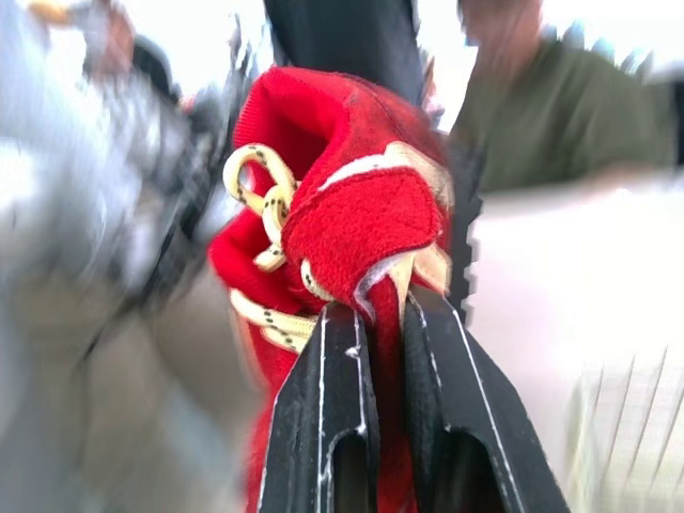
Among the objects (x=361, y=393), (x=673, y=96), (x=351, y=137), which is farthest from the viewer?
(x=673, y=96)

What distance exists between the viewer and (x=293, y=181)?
105 mm

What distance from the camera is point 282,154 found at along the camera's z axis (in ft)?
0.369

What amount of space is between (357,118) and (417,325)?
0.046 m

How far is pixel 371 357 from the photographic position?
7.8 cm

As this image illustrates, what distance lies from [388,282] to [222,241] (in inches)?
2.02

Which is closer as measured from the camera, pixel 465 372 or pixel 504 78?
pixel 465 372

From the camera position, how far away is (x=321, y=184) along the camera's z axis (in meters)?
0.081

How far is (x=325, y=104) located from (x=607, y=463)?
12.43 inches

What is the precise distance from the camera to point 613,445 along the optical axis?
290 mm

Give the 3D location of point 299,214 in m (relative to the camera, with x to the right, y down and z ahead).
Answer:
(-0.008, -0.008, 0.082)

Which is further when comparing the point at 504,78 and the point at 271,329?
the point at 504,78

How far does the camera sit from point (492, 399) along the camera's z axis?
0.062 m

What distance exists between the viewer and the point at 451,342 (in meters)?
0.069

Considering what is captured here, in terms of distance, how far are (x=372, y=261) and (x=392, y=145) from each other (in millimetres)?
29

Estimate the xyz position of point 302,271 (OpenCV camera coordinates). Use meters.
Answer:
(-0.008, 0.003, 0.084)

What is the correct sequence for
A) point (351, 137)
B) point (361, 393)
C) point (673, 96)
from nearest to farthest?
point (361, 393) < point (351, 137) < point (673, 96)

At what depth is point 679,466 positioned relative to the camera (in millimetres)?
270

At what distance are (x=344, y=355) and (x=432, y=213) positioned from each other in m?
0.030

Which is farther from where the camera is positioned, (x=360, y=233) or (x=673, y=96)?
(x=673, y=96)

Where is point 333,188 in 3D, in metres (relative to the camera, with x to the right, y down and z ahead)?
(-0.001, -0.013, 0.080)

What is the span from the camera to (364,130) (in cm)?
8.8
